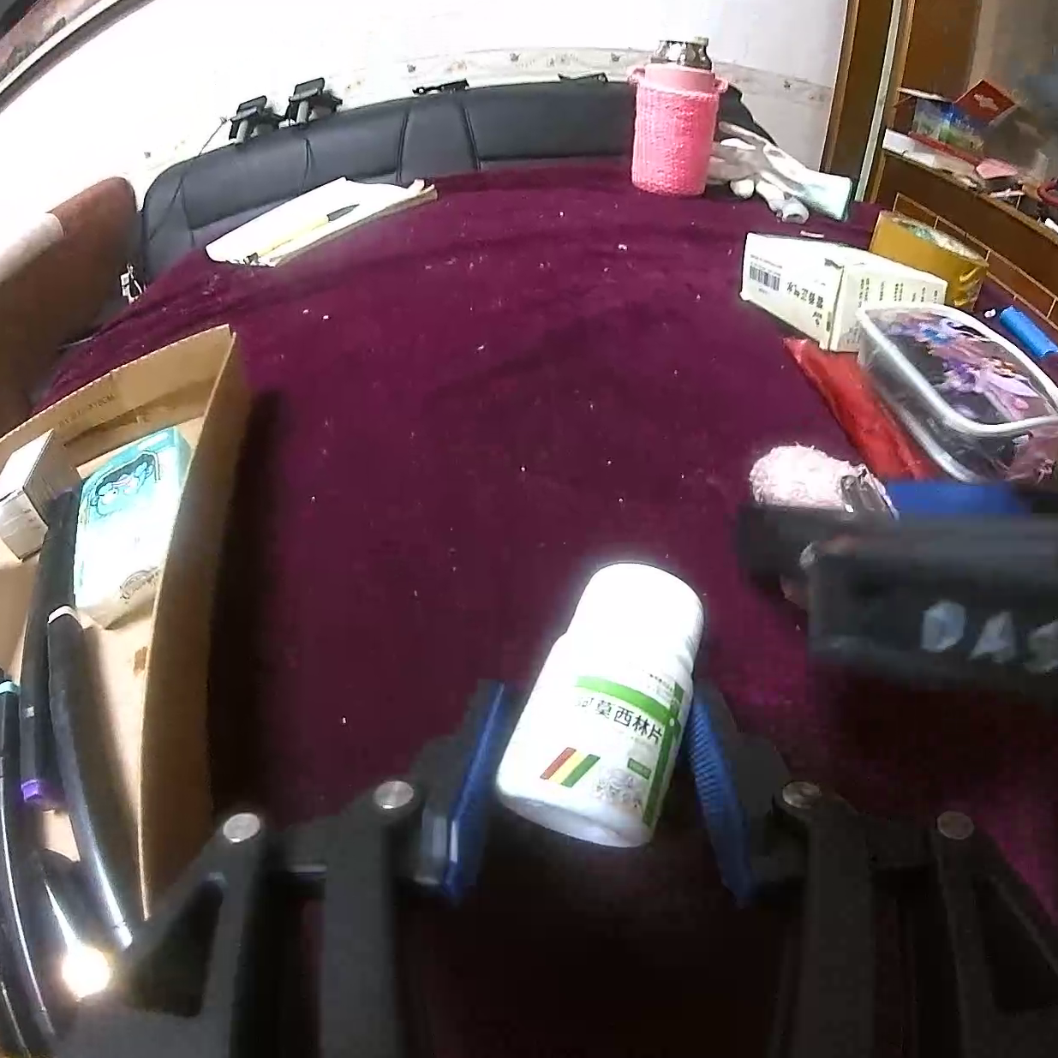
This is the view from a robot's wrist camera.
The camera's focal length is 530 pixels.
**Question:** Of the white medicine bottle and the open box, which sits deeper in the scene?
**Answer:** The open box.

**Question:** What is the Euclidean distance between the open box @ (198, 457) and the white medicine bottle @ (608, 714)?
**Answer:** Roughly 148 millimetres.

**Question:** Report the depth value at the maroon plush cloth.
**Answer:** Roughly 208 millimetres.

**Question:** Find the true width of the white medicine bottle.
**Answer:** Roughly 32 millimetres.

